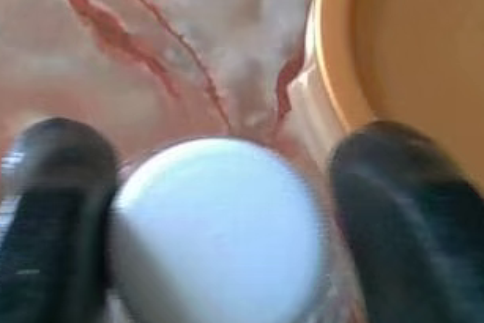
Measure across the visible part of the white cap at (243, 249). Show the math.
Physical span ~ 2.7 cm
Edge pixels: (111, 249), (323, 249)
Span in pixels = 323 - 111 = 212 px
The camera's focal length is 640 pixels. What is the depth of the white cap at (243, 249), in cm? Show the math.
Distance = focal length * physical span / span in pixels = 640 * 2.7 / 212 = 8.2 cm
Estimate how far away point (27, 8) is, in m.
0.249
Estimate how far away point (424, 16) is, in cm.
18.8
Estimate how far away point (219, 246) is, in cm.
7.8
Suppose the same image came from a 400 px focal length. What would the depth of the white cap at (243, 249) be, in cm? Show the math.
Distance = focal length * physical span / span in pixels = 400 * 2.7 / 212 = 5.1 cm
